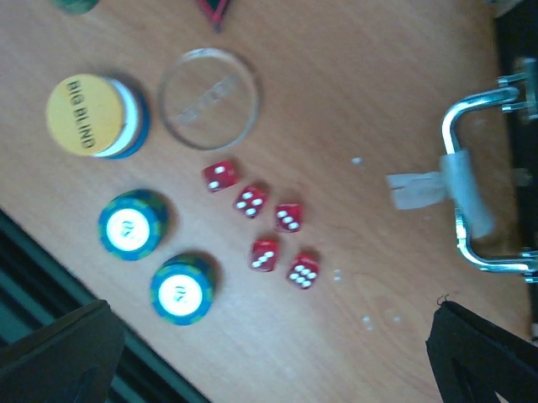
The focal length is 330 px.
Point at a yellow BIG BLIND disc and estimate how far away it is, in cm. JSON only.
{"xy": [88, 113], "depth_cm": 19.4}
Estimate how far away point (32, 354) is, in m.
0.061
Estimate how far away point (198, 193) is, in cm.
21.4
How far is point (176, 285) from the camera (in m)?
0.203
